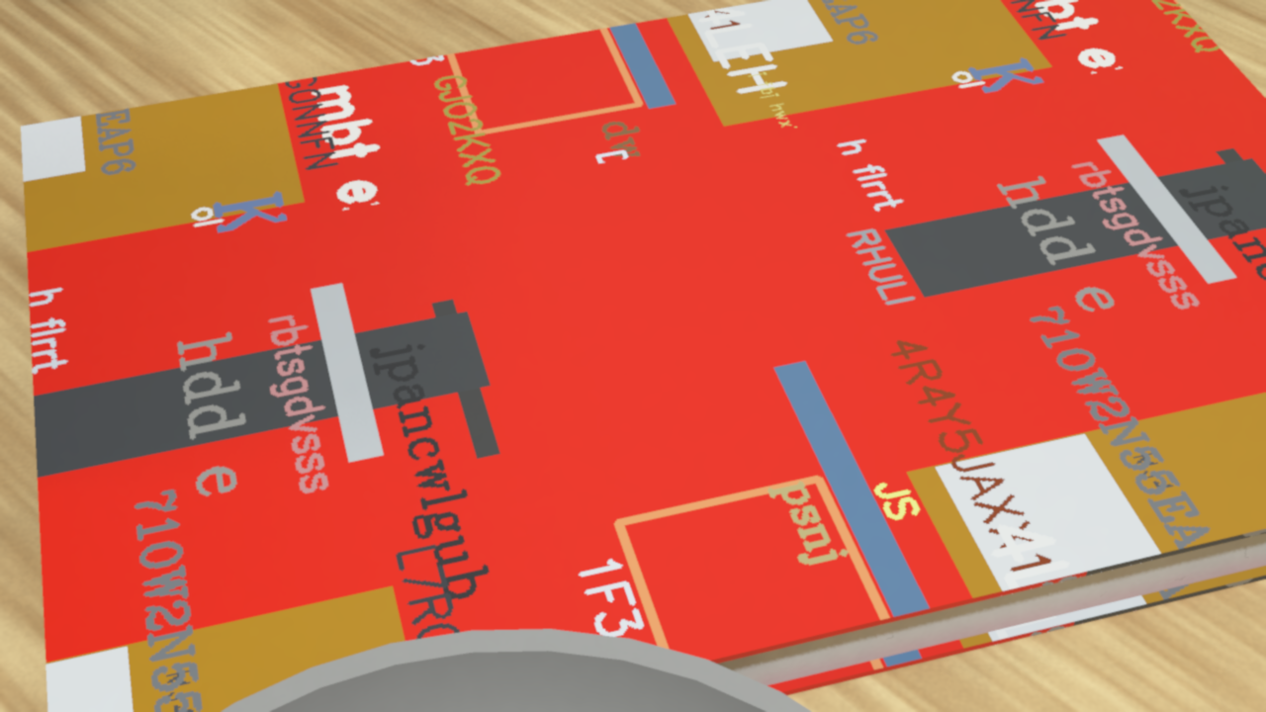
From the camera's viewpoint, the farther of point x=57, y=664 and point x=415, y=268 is point x=415, y=268.
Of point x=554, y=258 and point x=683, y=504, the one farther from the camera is point x=554, y=258.
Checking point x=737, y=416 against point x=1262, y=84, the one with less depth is point x=737, y=416.
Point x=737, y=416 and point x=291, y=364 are 6.5 cm apart.
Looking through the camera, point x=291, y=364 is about 26.0 cm away.
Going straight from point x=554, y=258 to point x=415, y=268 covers 2.1 cm.
